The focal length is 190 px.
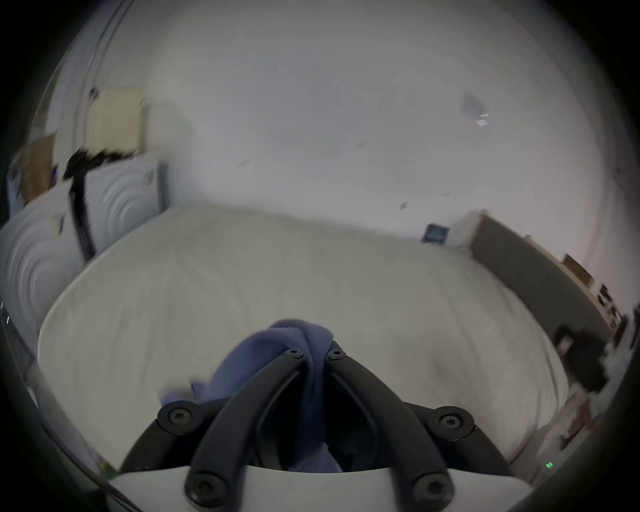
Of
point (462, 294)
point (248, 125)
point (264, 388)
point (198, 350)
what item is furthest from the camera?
point (248, 125)

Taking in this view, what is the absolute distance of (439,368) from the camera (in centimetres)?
35.5

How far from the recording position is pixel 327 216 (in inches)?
43.37

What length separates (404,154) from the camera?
896 millimetres

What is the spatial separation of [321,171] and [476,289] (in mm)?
987

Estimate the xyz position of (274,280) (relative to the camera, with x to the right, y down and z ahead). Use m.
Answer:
(-0.132, 0.069, 0.539)

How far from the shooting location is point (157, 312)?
0.344 meters

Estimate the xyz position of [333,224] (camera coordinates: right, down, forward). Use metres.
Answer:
(0.079, -0.191, 1.089)

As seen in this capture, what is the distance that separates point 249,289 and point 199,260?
226mm

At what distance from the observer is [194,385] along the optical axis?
24.4 centimetres

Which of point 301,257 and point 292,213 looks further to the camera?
point 292,213

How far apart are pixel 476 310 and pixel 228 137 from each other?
4.858 ft

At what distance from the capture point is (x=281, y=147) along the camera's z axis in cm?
91.5

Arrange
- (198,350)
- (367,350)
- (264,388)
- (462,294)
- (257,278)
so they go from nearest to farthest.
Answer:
(264,388)
(198,350)
(367,350)
(257,278)
(462,294)

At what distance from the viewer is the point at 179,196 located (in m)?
1.054

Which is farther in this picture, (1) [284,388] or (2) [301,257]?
(2) [301,257]

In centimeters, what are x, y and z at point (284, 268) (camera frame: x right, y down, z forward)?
(-11.5, 3.7, 60.2)

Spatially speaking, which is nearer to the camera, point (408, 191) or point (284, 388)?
point (284, 388)

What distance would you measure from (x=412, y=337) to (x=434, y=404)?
0.626 feet

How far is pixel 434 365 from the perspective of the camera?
0.362m

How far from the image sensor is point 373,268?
0.699 metres

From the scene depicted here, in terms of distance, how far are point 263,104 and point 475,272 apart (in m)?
1.466

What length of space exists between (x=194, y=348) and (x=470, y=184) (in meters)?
1.535
